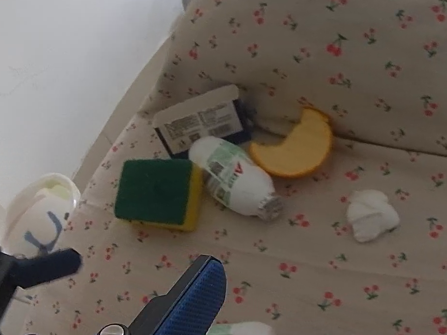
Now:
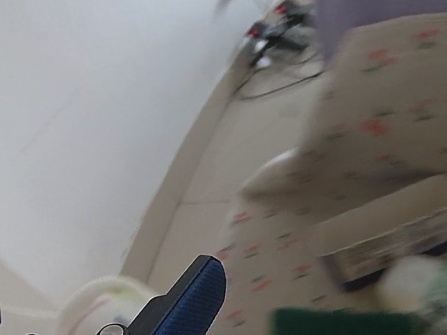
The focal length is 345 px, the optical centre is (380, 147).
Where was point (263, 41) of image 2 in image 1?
hidden
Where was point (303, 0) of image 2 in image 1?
out of view
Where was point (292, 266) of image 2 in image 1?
[154, 151]
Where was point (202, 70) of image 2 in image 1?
[143, 37]
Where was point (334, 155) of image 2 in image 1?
[178, 75]
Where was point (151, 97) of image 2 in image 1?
[97, 57]
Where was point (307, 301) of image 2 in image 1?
hidden
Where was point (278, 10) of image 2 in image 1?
out of view
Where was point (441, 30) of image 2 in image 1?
out of view
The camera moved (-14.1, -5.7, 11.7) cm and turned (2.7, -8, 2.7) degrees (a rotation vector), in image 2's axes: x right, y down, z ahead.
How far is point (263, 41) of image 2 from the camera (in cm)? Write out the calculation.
In image 1: hidden, so can't triangulate
Depth by eye ≈ 116.1 cm
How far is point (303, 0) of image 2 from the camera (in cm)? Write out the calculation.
In image 1: out of view, so can't triangulate
Depth by eye ≈ 178.1 cm
